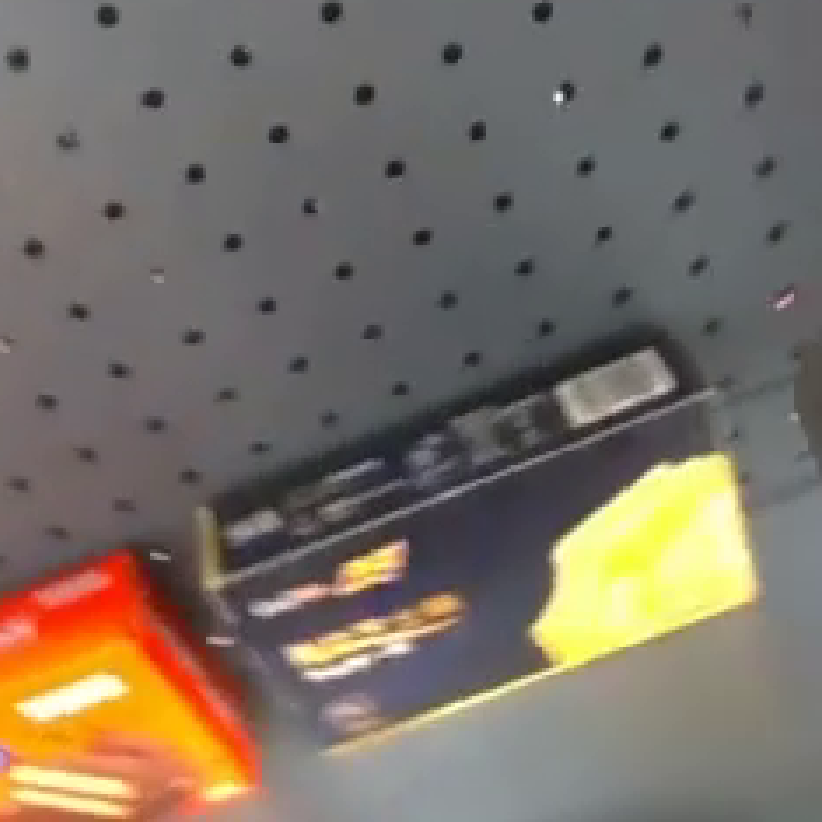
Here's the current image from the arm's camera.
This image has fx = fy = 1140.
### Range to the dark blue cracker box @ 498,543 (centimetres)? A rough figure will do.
That's 35 cm.

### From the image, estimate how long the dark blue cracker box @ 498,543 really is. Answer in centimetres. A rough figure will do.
close to 16 cm

